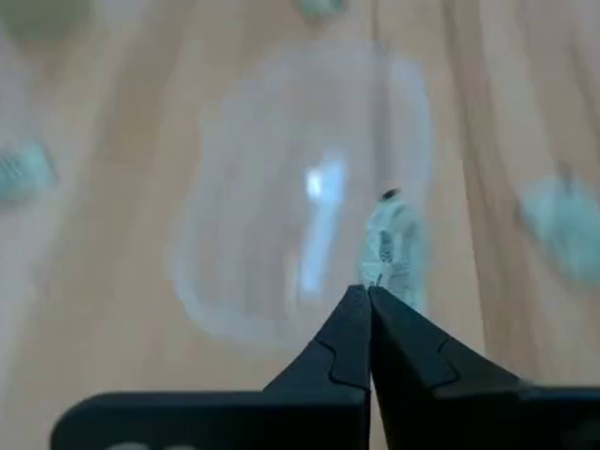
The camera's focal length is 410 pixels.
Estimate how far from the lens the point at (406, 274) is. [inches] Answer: ~7.7 inches
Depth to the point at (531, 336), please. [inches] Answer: ~6.8 inches
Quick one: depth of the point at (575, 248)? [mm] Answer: ~183 millimetres
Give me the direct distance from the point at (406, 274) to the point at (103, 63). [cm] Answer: ~27.5 centimetres
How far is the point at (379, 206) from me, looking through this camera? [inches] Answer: ~8.5 inches
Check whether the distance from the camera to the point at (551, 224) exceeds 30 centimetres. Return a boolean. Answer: false
